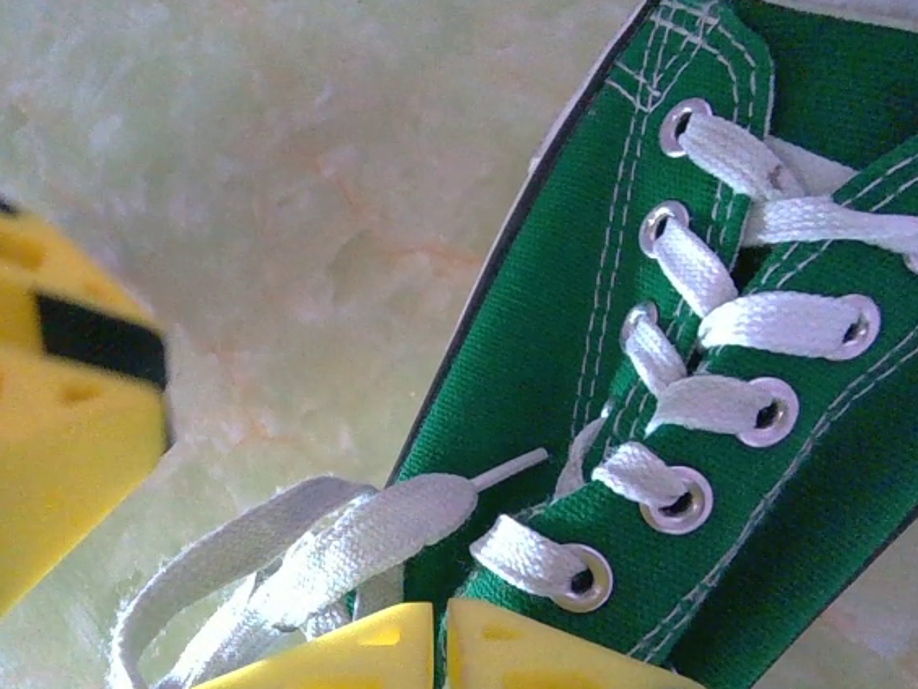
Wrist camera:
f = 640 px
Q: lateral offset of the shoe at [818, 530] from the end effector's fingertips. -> 2.1in to the right
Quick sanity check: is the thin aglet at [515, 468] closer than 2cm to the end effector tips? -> no
